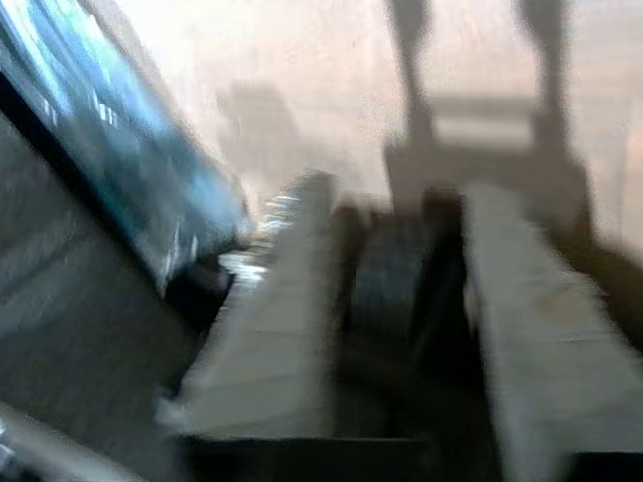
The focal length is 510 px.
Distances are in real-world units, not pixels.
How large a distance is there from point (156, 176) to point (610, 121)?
1.535ft

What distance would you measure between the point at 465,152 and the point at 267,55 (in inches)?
7.32

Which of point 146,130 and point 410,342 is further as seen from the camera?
point 146,130

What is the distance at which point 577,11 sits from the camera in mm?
271

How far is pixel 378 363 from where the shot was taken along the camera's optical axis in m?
0.375

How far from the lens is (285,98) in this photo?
1.507 feet

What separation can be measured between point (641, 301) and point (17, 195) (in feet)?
2.026

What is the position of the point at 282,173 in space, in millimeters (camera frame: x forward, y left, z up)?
(558, 41, 74)

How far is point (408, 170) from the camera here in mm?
442

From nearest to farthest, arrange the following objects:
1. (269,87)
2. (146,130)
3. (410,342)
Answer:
(410,342)
(269,87)
(146,130)

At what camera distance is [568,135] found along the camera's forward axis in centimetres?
33.0

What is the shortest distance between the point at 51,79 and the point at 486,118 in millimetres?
438

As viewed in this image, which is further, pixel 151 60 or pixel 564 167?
pixel 151 60

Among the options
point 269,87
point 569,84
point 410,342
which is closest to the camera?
point 569,84

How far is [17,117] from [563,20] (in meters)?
0.532

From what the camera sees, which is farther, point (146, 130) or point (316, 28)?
point (146, 130)

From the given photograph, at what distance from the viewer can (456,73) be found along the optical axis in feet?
1.127

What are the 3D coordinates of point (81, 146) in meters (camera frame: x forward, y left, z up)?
(0.580, 0.263, 0.105)

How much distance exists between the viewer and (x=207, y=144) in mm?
592

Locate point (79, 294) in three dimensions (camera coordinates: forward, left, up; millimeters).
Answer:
(619, 280, -62)

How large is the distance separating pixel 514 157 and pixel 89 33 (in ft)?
1.366

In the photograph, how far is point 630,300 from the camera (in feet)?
1.352

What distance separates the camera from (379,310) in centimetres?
38.4
